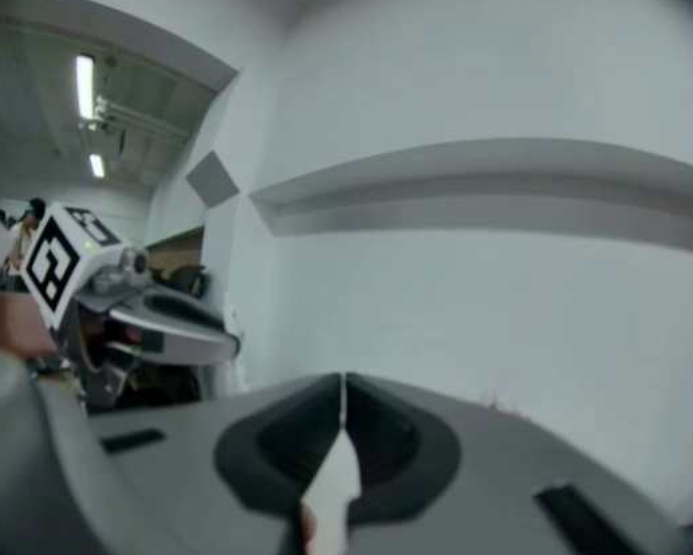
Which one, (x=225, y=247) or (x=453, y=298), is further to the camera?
(x=225, y=247)

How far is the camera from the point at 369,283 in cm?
61.7

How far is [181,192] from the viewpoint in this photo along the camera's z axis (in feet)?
5.555

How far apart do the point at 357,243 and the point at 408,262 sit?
17.8cm

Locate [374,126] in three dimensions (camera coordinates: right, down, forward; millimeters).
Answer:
(73, -383, 442)

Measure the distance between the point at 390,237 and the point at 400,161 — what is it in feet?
0.705

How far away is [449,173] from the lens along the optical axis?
477mm

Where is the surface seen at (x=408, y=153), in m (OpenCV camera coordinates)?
(0.143, -0.285, 0.413)

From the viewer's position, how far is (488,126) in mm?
301

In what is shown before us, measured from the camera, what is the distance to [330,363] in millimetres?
681

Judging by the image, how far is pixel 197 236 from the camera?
5.126 feet

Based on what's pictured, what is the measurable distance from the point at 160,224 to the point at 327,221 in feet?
10.678

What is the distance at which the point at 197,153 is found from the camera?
2.432 ft

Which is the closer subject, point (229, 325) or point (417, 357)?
point (229, 325)

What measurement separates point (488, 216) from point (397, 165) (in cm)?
26.7

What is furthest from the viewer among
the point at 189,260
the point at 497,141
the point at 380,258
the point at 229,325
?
the point at 189,260

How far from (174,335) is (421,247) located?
550 millimetres

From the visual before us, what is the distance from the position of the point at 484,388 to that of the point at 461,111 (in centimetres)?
65.5

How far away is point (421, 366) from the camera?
519mm

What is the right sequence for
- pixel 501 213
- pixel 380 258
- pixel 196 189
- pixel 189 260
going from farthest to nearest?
pixel 189 260 → pixel 196 189 → pixel 380 258 → pixel 501 213

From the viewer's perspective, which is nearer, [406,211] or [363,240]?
[406,211]

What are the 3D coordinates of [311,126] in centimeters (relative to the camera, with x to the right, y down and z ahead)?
(-11.2, -49.5, 56.8)

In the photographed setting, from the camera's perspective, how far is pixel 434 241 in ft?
1.700
